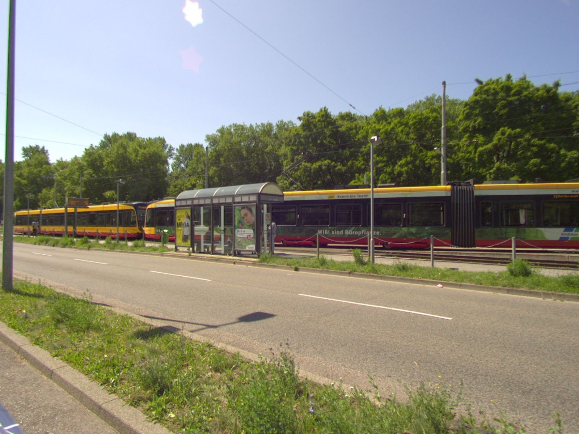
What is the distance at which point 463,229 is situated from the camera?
60.1 feet

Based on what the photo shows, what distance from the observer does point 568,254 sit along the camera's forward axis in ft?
53.3

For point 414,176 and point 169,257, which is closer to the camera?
point 169,257

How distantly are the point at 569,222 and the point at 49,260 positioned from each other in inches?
1001

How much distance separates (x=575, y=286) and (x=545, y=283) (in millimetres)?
520

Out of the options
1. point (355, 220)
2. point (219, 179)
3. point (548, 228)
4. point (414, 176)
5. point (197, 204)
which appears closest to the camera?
point (197, 204)

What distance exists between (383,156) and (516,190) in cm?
2237

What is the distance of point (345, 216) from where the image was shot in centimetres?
2289

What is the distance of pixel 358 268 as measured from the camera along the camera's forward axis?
438 inches

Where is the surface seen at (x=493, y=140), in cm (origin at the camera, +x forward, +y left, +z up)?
(3591, -1953, 713)

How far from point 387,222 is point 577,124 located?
27.2 metres

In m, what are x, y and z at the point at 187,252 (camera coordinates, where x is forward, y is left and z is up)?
(17.48, 5.01, -1.70)

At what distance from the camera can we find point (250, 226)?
46.9 feet

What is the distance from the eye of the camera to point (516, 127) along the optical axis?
35814 mm

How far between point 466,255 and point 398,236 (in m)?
3.42

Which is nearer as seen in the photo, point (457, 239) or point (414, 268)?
point (414, 268)

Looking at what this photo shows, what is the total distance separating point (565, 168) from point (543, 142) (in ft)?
9.28

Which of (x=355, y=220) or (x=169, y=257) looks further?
(x=355, y=220)

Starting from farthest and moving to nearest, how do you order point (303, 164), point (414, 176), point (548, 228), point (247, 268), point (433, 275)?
point (303, 164) > point (414, 176) > point (548, 228) > point (247, 268) > point (433, 275)

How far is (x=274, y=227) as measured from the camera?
15509 millimetres

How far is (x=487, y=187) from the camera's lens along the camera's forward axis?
59.7 ft

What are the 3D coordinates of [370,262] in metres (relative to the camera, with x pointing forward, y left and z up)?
(11.54, -2.51, -1.40)

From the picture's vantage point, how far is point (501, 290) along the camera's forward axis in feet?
28.3
